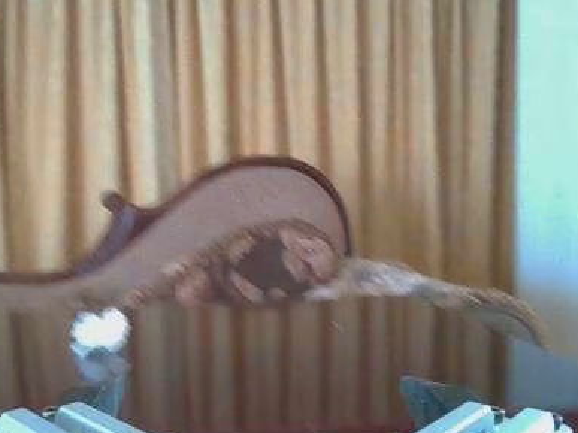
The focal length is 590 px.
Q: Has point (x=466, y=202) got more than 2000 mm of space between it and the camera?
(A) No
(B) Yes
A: B
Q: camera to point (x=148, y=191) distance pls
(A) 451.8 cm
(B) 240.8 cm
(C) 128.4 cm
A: B
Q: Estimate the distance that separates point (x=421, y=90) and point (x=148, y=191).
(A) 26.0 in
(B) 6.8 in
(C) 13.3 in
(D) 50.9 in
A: D
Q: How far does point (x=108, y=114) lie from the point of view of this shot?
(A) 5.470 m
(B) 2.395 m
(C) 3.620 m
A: B
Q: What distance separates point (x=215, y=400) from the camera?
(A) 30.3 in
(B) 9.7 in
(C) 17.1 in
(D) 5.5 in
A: C
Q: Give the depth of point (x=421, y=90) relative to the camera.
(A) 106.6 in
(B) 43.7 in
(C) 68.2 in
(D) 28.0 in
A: A
